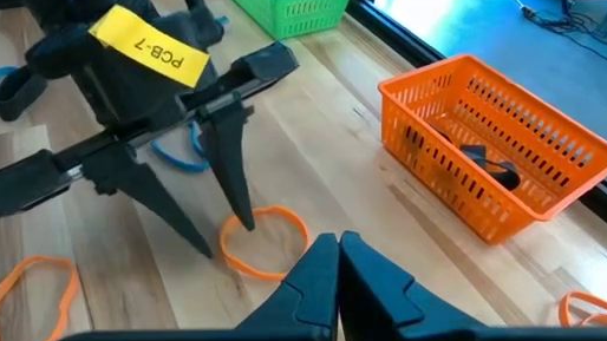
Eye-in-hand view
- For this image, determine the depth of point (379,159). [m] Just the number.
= 0.326
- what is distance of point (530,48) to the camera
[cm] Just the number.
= 223.3
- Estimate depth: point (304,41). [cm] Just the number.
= 44.7
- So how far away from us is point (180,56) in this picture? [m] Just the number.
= 0.163
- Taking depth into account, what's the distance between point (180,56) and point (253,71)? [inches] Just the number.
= 2.7
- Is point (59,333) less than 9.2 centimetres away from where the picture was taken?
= No
